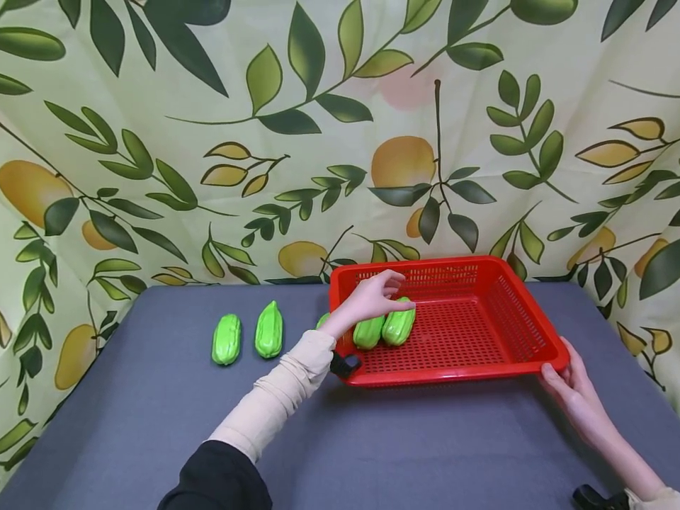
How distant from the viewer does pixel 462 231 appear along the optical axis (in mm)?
646

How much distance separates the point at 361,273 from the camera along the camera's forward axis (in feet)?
2.141

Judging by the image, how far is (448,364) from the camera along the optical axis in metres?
0.581

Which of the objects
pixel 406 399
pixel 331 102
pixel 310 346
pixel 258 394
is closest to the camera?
pixel 258 394

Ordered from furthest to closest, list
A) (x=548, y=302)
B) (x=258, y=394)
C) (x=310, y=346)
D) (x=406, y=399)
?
(x=548, y=302) → (x=406, y=399) → (x=310, y=346) → (x=258, y=394)

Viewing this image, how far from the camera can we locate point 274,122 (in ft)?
1.562

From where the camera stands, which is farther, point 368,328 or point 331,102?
point 368,328

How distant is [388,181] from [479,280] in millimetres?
311

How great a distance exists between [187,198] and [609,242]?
0.814 metres

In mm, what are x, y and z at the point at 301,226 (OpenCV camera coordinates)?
(-75, -62, 639)

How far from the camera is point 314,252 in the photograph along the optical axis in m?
0.696

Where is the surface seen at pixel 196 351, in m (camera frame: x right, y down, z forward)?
(-0.278, 0.208, 0.640)

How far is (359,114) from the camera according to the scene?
1.536 feet

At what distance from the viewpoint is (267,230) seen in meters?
0.653

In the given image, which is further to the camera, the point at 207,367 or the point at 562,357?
the point at 207,367

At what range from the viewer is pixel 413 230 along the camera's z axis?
62.6cm

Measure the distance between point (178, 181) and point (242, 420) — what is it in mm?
418

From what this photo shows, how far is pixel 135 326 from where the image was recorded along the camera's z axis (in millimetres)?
693

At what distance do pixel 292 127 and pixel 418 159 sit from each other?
7.65 inches

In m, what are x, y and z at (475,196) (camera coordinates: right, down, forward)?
(0.247, -0.118, 0.594)

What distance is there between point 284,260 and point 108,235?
34.3 centimetres

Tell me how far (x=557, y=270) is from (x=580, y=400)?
1.138 ft
